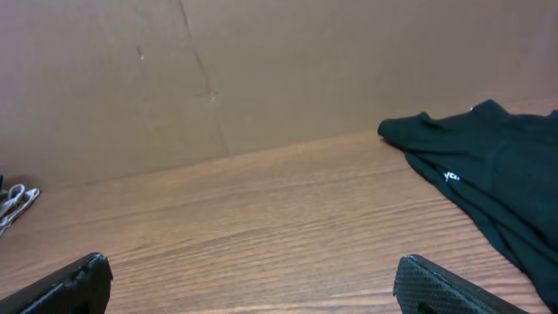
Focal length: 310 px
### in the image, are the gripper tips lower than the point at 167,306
no

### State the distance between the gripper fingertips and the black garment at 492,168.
about 0.401 m

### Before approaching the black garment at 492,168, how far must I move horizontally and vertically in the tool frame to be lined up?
0.290 m right, then 0.095 m down

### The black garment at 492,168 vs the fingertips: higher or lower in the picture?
higher

